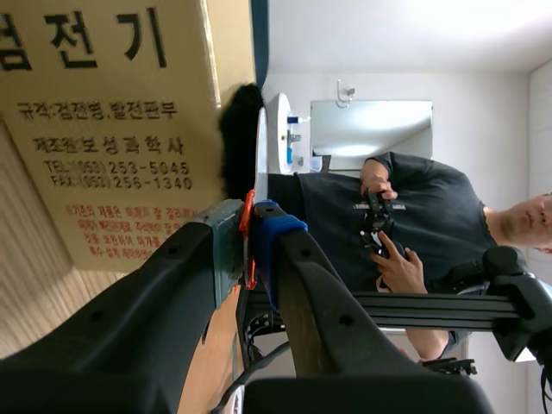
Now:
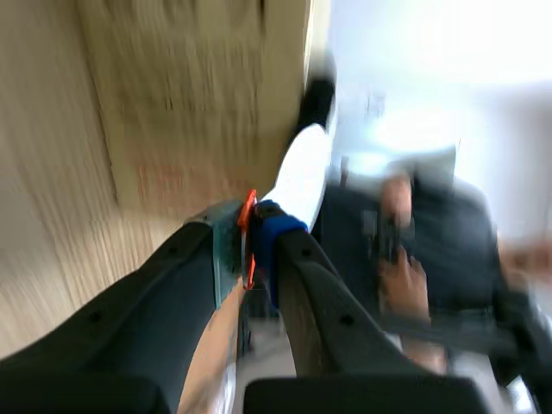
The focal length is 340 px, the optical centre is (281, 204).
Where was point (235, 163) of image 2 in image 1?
[171, 198]
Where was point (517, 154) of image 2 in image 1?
[488, 117]
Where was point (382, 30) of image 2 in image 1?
[337, 17]
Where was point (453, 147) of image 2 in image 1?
[428, 121]
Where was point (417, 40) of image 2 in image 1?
[373, 21]
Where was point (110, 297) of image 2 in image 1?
on the gripper
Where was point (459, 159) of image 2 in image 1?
[434, 131]
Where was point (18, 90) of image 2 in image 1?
out of view
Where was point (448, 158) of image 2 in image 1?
[424, 131]
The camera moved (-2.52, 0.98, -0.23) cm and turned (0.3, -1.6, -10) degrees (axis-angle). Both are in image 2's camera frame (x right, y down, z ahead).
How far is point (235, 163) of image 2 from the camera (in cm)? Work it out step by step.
Same point in image 1: (171, 198)
Lens distortion: small
Without the rotation = (171, 198) rotated by (-0.3, 1.6, 10) degrees = (184, 182)
Shift in x = 184 - 235 = -51 px
Pixels from centre = 184 - 281 = -97 px
Depth = (focal length · move right - pixels from centre · move ahead) / shift = (340 · (-2.52) - (-97) · (-0.23)) / (-51) = (-856.8 - 22.31) / (-51) = -879.11 / (-51) = 17.2 cm
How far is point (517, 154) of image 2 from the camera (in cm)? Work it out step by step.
Same point in image 1: (488, 117)
Lens distortion: small
Without the rotation = (488, 117) rotated by (-0.3, 1.6, 10) degrees = (513, 156)
Shift in x = 513 - 517 = -4 px, too small to triangulate
Depth ≈ 245.9 cm
